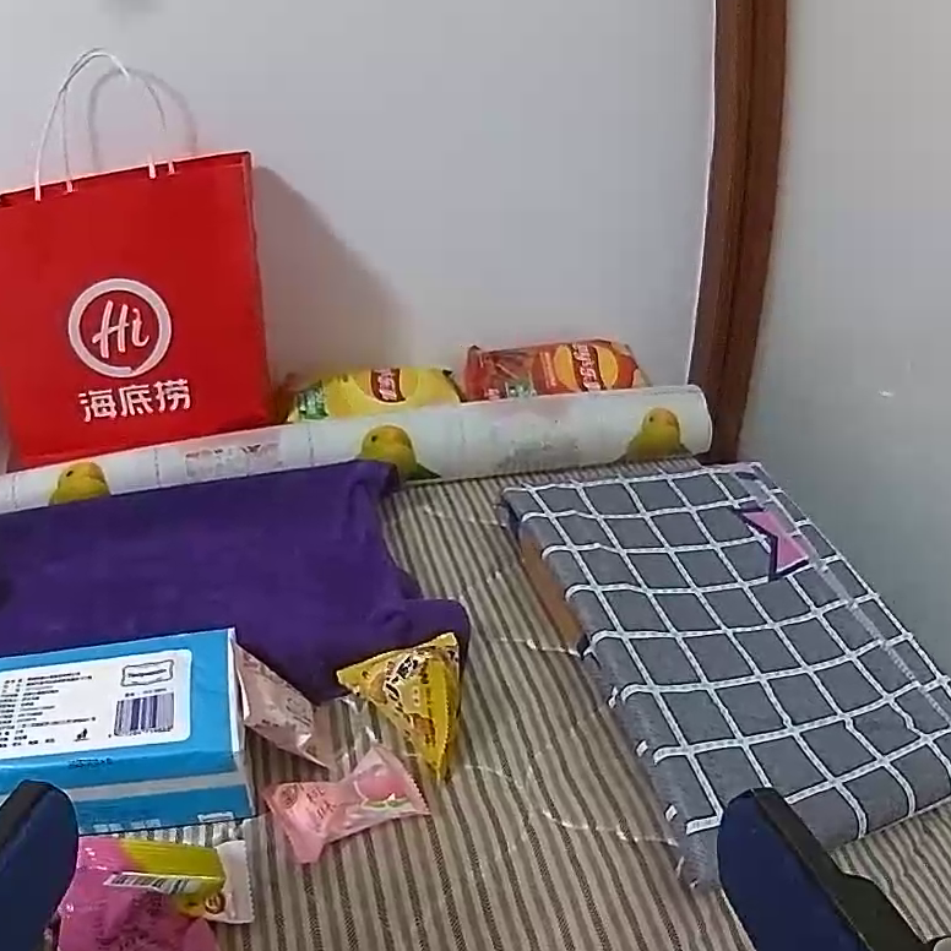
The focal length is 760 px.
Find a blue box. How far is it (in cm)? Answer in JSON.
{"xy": [135, 726], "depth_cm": 34.0}
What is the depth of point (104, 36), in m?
0.483
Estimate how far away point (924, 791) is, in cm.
32.4
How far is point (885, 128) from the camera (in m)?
0.438
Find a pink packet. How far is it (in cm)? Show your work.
Pixel: (319, 809)
Endpoints: (282, 828), (410, 775)
Span in pixels = sqrt((410 - 282)^2 + (828 - 775)^2) = 139 px
True span ≈ 6.8 cm
Depth = focal length * true span / span in pixels = 760 * 6.8 / 139 = 37.2 cm
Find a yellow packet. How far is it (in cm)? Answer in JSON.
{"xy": [414, 681], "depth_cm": 36.9}
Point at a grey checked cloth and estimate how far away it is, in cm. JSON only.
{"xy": [748, 659], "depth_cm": 41.4}
